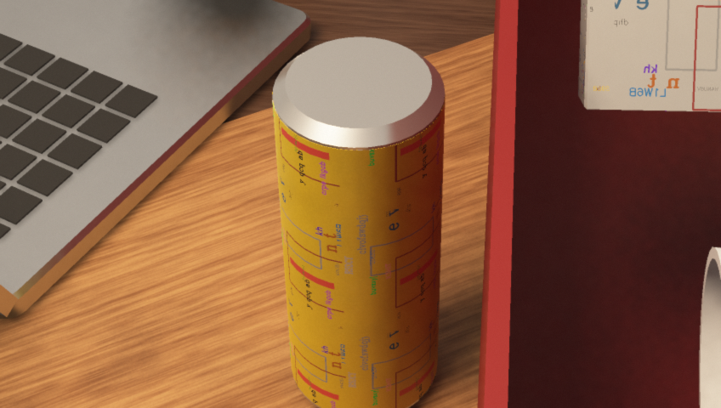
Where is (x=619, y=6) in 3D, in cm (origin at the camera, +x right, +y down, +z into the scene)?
(7.5, -5.8, 44.3)

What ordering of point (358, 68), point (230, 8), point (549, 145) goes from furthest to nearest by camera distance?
point (230, 8) > point (549, 145) > point (358, 68)

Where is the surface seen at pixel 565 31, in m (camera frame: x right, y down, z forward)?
(0.094, -0.080, 0.700)

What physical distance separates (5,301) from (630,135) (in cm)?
26.7

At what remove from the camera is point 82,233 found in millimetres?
595

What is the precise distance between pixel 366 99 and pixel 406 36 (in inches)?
9.96

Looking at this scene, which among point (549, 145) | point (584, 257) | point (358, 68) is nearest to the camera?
point (358, 68)

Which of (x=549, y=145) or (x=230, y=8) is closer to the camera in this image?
(x=549, y=145)

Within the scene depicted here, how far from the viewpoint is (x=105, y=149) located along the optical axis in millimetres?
630

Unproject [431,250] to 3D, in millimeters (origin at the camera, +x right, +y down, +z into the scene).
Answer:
(23, 15, 495)

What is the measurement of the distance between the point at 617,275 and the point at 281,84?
0.183m

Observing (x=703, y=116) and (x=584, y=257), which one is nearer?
(x=584, y=257)

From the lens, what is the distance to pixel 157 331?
572 mm

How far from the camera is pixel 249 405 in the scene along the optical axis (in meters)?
0.544

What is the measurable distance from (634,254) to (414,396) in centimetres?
11.5

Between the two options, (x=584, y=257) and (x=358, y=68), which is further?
(x=584, y=257)

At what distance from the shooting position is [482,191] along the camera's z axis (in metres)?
0.625

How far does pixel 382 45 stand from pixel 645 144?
200 millimetres

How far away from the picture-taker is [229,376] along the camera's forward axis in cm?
55.5

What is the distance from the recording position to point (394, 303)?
0.497m

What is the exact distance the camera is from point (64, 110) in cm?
64.8

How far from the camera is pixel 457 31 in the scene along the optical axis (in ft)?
2.323

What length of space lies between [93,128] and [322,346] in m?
0.179
